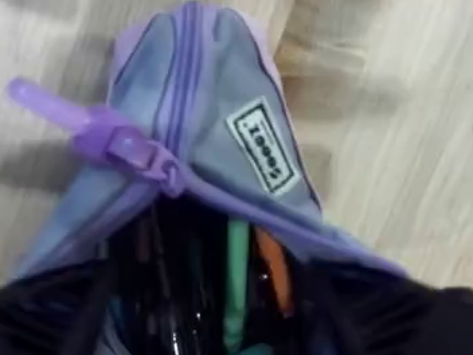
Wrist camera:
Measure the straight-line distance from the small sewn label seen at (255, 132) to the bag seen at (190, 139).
Approx. 3.6 centimetres
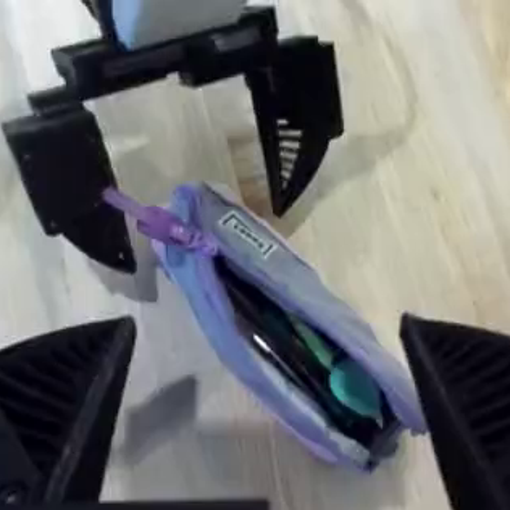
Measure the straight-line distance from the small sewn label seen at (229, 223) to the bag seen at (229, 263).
Approx. 2.6 centimetres
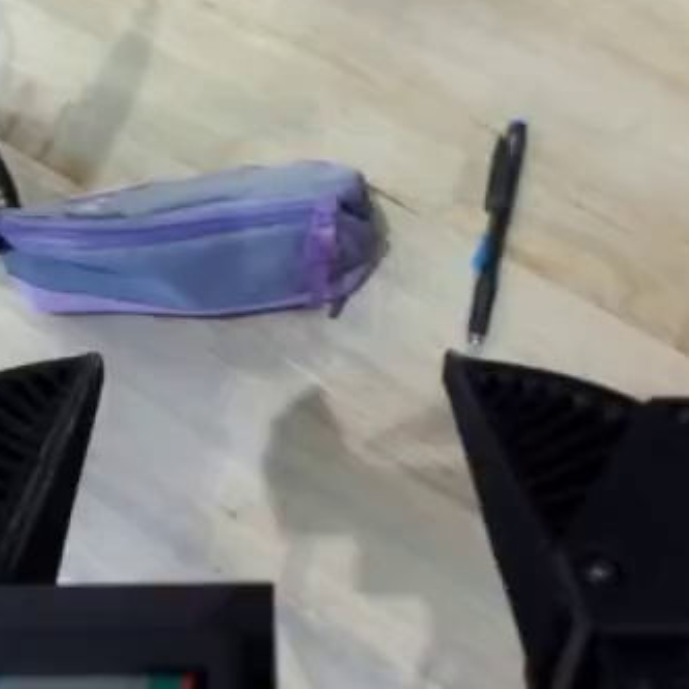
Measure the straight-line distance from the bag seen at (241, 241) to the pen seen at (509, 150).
Approx. 17.3 centimetres
